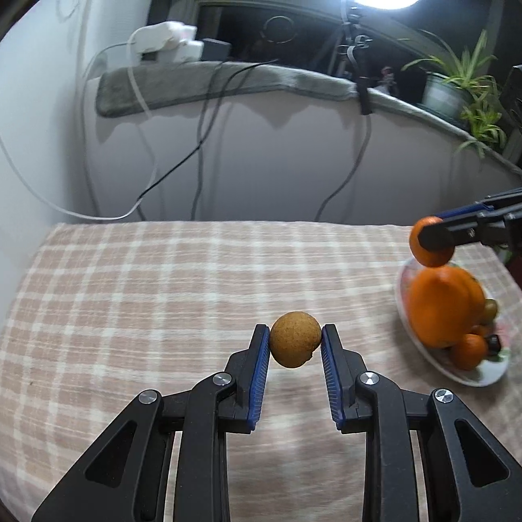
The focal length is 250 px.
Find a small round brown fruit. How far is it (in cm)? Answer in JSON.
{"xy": [295, 337], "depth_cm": 10.8}
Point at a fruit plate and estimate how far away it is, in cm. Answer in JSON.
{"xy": [492, 368], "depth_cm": 18.6}
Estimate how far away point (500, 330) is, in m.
0.224
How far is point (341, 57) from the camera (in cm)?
33.0
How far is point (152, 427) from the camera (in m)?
0.051
